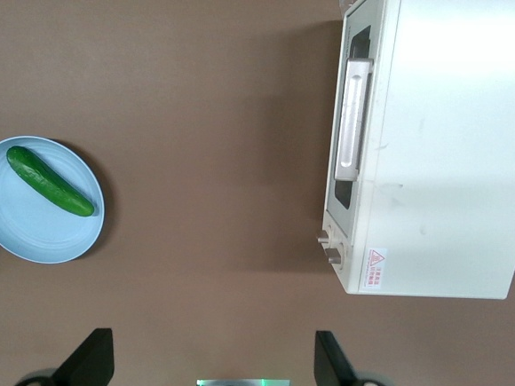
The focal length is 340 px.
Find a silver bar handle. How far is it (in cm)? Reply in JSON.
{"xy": [359, 68], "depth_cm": 36.5}
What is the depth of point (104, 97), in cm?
55.1
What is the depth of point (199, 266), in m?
0.64
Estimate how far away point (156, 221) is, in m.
0.61
